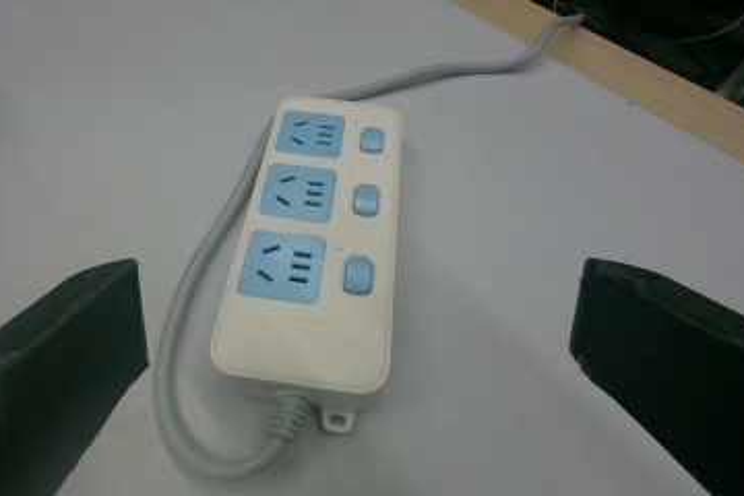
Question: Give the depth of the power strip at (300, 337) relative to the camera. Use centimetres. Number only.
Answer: 17.3

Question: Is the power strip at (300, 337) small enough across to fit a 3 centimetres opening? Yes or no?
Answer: no

